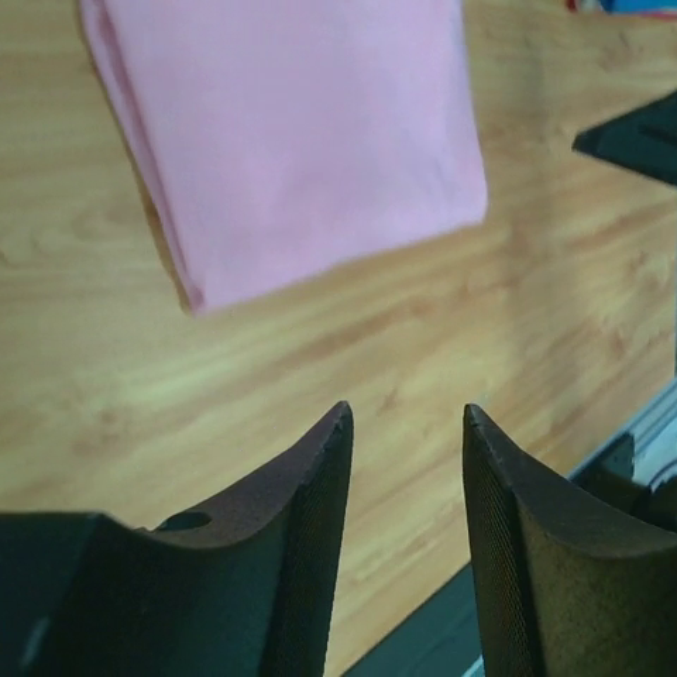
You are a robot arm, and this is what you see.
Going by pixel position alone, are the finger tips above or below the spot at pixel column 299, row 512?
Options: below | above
above
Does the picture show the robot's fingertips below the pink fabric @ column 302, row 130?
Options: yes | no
yes
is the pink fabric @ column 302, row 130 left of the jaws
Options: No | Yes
Yes
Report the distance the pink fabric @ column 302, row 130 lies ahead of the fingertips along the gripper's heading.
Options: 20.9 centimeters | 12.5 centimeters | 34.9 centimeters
20.9 centimeters
